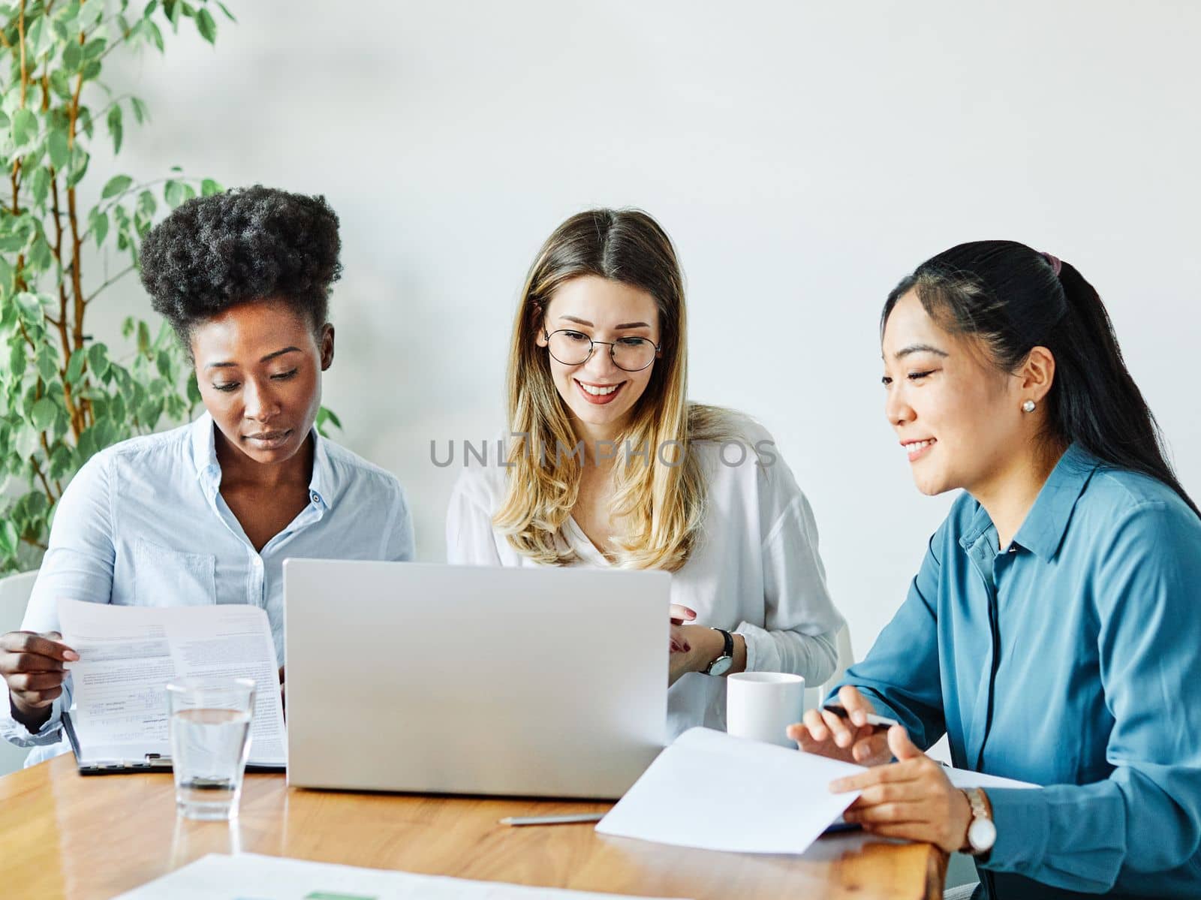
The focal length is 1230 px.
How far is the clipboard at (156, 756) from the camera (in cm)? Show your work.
Edges: (66, 735), (283, 770)
True span parallel to the image plane: about 24.4 cm
Span in pixels = sqrt((283 - 66)^2 + (770 - 735)^2) = 220 px
Depth = focal length * true span / span in pixels = 1230 * 24.4 / 220 = 136.4 cm
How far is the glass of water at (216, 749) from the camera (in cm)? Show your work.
Edges: (211, 680), (211, 821)
True span parallel to the image plane: about 13.3 cm
Span in pixels = 821 - 680 = 141 px
Depth = focal length * true span / span in pixels = 1230 * 13.3 / 141 = 116.0 cm
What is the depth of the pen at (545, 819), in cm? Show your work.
Edges: (500, 822), (602, 817)
True span parallel to the image plane: about 9.8 cm
Span in pixels = sqrt((602 - 500)^2 + (822 - 817)^2) = 102 px
Depth = focal length * true span / span in pixels = 1230 * 9.8 / 102 = 118.2 cm
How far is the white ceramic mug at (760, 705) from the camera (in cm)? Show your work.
Edges: (726, 709), (804, 709)
True span parallel to the image plane: about 8.4 cm
Span in pixels = 804 - 726 = 78 px
Depth = focal length * true span / span in pixels = 1230 * 8.4 / 78 = 132.5 cm
